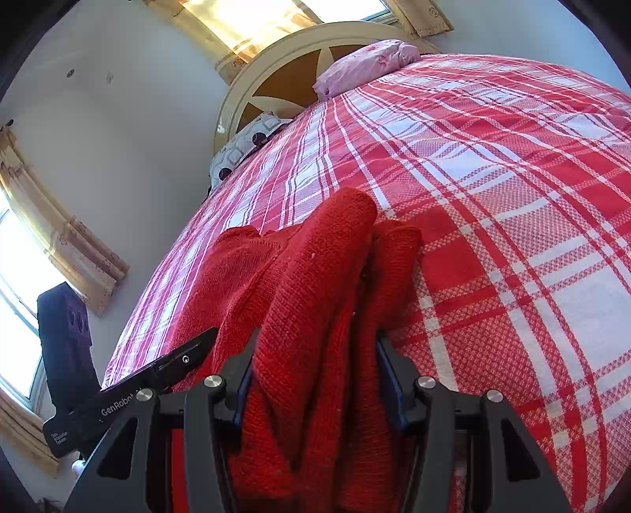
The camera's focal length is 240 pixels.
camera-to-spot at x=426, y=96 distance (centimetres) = 31.8
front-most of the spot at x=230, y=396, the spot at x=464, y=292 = spot at x=230, y=396
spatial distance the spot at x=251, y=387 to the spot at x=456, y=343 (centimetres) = 8.2
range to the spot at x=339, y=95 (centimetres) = 88.0
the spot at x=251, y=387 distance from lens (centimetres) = 7.9
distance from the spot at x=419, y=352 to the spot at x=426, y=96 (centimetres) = 44.4
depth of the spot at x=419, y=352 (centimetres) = 9.2
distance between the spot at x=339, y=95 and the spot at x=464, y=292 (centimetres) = 112.4
